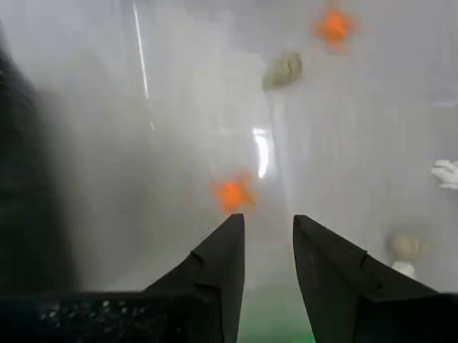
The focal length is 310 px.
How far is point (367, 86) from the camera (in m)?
0.198
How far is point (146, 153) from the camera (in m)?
0.177
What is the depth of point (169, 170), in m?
0.179
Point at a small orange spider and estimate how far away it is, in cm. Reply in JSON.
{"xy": [338, 25], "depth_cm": 19.4}
